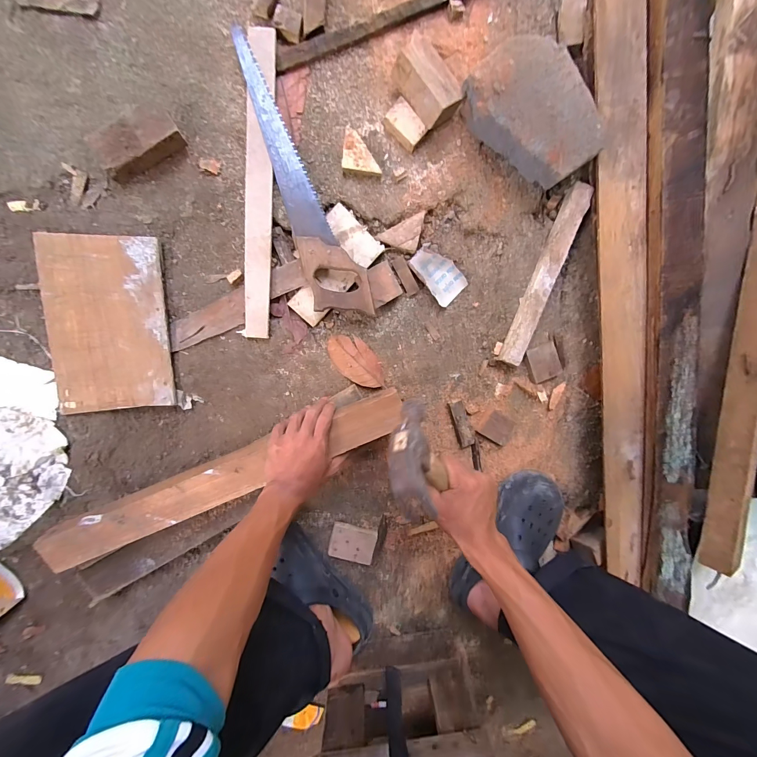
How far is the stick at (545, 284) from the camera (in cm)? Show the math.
Opposite edges: (584, 183), (506, 364)
True span ≈ 32.9 cm
Apparent span = √((584 - 506)² + (364 - 183)²) = 197 px
Focal length ≈ 330 px
Distance = focal length × true span / apparent span = 330 × 32.9 / 197 = 55.1 cm
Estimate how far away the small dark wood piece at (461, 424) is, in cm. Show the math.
Opposite edges: (455, 400), (469, 447)
True span ≈ 8.5 cm
Apparent span = √((469 - 455)² + (447 - 400)²) = 49 px
Distance = focal length × true span / apparent span = 330 × 8.5 / 49 = 57.2 cm
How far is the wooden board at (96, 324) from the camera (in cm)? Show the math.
Opposite edges: (92, 234), (112, 411)
True span ≈ 27.6 cm
Apparent span = √((112 - 92)² + (411 - 234)²) = 178 px
Distance = focal length × true span / apparent span = 330 × 27.6 / 178 = 51.2 cm
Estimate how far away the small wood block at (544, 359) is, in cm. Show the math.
Opposite edges: (537, 345), (549, 380)
True span ≈ 6.5 cm
Apparent span = √((549 - 537)² + (380 - 345)²) = 37 px
Distance = focal length × true span / apparent span = 330 × 6.5 / 37 = 58.0 cm
